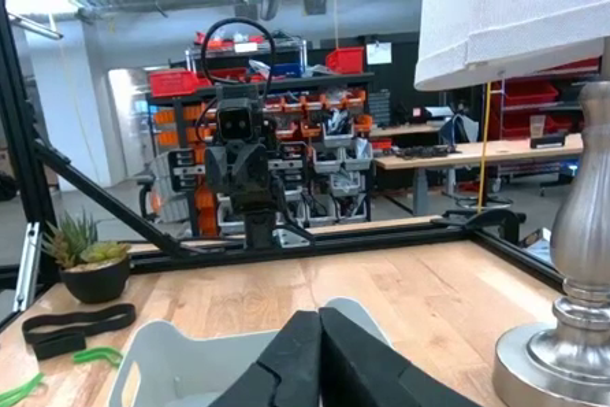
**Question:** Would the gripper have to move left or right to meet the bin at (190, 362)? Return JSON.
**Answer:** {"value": "left"}

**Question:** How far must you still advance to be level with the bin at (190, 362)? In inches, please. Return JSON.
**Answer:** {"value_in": 9.6}

